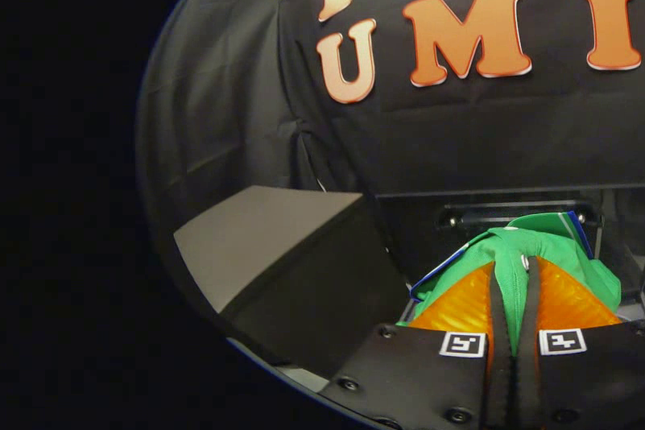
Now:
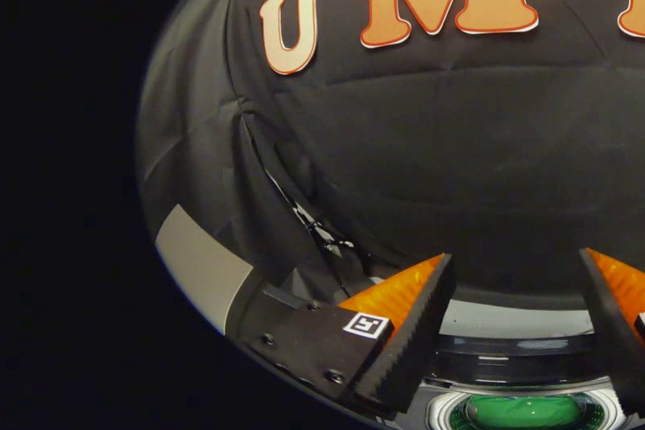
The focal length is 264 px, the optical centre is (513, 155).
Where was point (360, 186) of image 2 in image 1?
[403, 193]
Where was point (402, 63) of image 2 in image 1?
[439, 96]
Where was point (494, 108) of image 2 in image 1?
[507, 128]
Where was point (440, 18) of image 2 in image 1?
[466, 66]
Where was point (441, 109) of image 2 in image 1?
[470, 130]
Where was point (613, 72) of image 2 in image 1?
[587, 97]
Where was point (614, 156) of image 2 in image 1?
[597, 160]
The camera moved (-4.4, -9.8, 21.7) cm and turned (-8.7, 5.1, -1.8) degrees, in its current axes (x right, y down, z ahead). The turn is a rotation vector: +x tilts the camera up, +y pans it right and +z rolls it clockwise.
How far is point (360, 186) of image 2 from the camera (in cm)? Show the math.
Same point in image 1: (403, 193)
Lens distortion: too large to triangulate
Depth by eye ≈ 70.6 cm
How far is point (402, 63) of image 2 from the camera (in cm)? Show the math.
Same point in image 1: (439, 96)
Lens distortion: too large to triangulate
Depth by eye ≈ 50.8 cm
